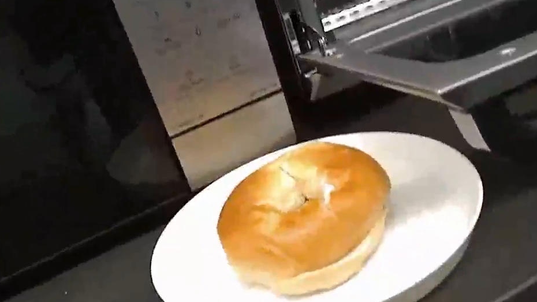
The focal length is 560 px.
The camera is separated from the white plate by 29.9 cm.
The bagel is roughly 9.3 cm across.
From the lens, the bagel is about 26.4 cm away.
